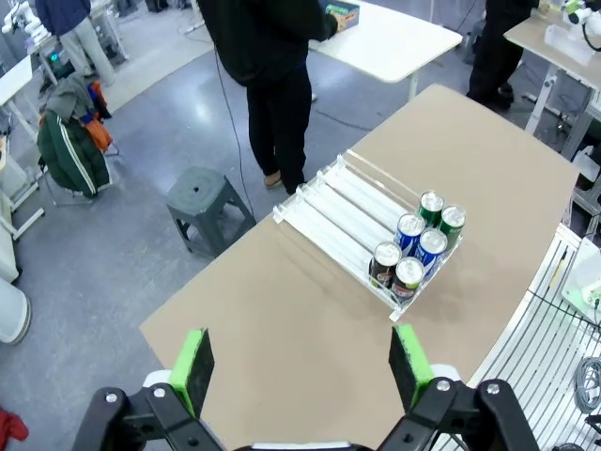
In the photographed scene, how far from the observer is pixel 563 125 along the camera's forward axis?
2070 millimetres

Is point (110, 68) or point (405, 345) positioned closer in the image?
point (405, 345)

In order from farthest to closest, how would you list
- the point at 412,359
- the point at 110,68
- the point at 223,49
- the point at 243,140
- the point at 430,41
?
the point at 110,68
the point at 243,140
the point at 430,41
the point at 223,49
the point at 412,359

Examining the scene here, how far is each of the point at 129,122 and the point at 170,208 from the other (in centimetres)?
167.0

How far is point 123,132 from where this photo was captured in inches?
100.82

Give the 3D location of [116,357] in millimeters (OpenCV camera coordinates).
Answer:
(-987, 694, 1528)

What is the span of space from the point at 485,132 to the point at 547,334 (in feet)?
2.041

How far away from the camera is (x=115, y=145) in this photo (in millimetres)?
2489

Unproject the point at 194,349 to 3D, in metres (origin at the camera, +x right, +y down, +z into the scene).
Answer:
(-0.043, 0.050, 0.127)

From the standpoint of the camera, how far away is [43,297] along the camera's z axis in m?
1.752

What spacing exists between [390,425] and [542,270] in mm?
635

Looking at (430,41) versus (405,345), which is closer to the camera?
(405,345)

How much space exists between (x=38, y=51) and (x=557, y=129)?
16.639ft

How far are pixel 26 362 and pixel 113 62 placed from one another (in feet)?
11.794

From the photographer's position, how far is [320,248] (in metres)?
0.766

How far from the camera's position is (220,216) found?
1922 mm

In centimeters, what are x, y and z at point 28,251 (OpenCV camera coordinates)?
(-208.3, 18.1, 197.4)

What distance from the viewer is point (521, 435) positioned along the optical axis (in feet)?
0.226

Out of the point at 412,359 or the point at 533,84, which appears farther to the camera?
the point at 533,84

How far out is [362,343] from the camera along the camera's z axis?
64.3 centimetres

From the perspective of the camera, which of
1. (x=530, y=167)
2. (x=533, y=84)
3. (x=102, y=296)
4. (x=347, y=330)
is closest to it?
(x=347, y=330)

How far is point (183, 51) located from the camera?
3242 mm

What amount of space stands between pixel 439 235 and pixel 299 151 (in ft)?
3.600
